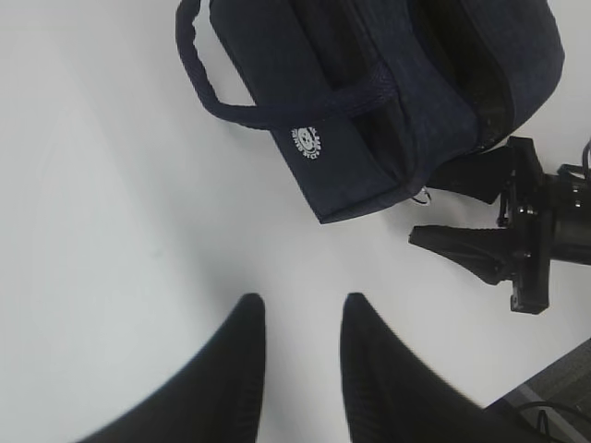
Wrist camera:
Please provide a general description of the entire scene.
A dark navy fabric item with a strap and a small white emblem lies on a plain white surface near the top of the view. Black mechanical parts are visible at the right, and two blurred dark prongs extend upward from the bottom edge. A dark area with a cable appears in the lower right corner.
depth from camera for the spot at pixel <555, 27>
29.8cm
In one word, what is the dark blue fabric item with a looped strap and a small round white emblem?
Bag
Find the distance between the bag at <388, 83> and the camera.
23.4cm
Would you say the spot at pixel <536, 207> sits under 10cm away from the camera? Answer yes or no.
No
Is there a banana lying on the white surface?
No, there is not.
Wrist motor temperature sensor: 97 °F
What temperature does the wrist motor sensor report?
The wrist motor sensor reports a temperature of 97 °F.
